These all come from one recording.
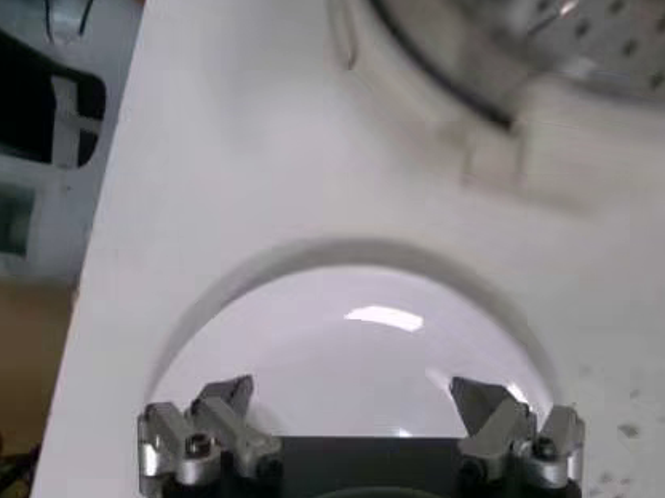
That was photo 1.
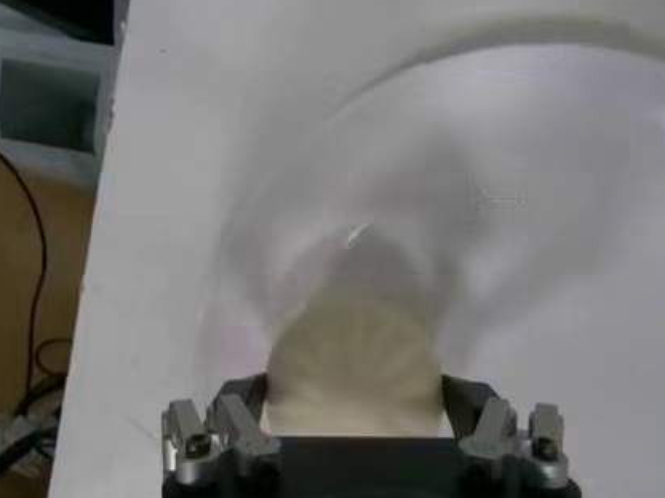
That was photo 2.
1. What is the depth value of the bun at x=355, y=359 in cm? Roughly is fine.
Around 23 cm.
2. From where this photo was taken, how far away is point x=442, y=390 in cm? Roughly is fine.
Around 23 cm.
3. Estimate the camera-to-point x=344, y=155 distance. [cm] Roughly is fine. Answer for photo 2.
Around 24 cm.
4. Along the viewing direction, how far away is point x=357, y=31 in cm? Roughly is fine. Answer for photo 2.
Around 26 cm.
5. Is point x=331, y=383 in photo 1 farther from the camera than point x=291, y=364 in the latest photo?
Yes.
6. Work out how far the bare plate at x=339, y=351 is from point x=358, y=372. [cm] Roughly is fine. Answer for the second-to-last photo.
Around 2 cm.
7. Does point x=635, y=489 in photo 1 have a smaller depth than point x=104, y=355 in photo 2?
No.
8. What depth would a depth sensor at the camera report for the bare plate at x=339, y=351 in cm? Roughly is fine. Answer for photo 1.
Around 40 cm.
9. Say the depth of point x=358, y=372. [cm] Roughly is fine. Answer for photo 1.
Around 40 cm.
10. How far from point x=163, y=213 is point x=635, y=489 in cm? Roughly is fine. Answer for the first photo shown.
Around 43 cm.
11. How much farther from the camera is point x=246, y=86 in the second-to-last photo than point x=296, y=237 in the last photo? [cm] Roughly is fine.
17 cm.
